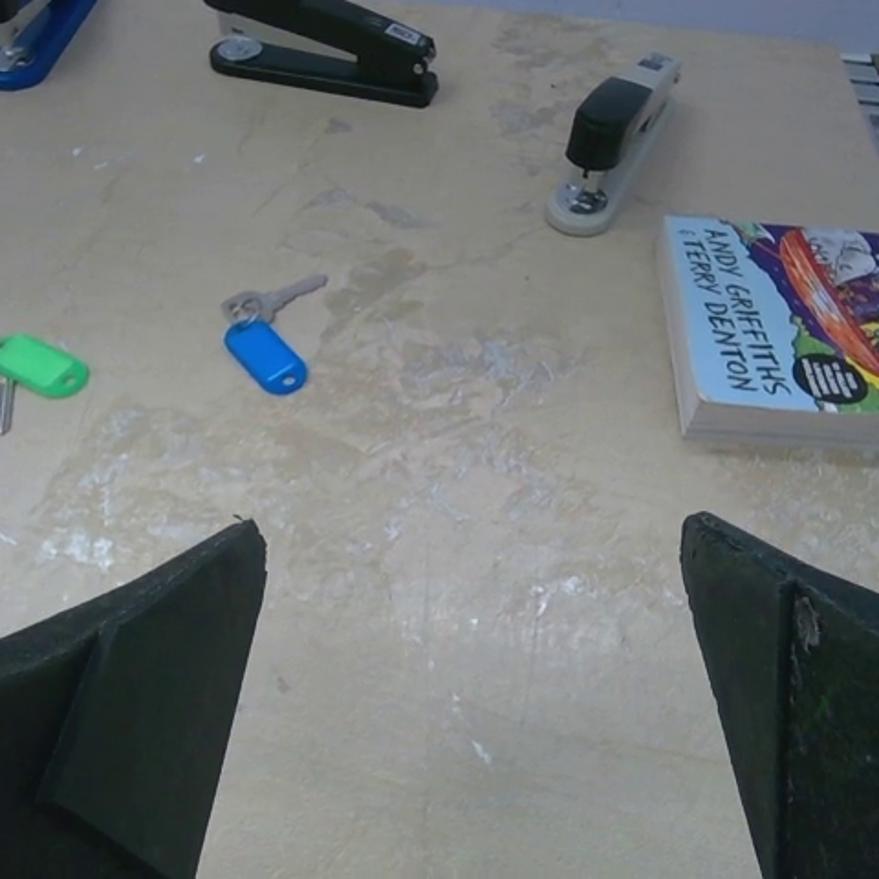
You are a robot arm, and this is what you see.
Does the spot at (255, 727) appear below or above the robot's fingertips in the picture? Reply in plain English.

In the picture, the spot at (255, 727) is below the robot's fingertips.

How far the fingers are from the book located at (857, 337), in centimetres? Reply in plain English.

The fingertips are 25.9cm from the book located at (857, 337).

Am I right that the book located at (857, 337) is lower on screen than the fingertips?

No.

